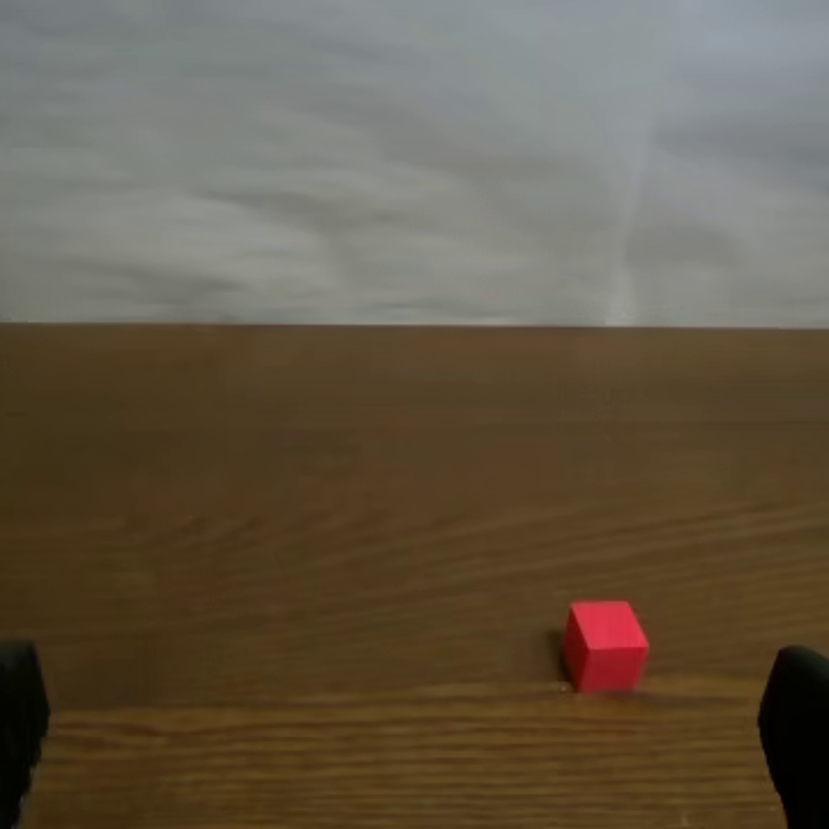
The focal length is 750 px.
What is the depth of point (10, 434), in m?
0.470
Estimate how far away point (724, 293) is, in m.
0.669
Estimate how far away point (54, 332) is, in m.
0.608
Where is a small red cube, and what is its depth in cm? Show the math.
Position in the image: (606, 645)
Opposite edges: (606, 602), (606, 689)
Apparent span = 689 - 602 = 87 px
Actual span: about 3.6 cm
Depth = focal length * actual span / apparent span = 750 * 3.6 / 87 = 31.0 cm
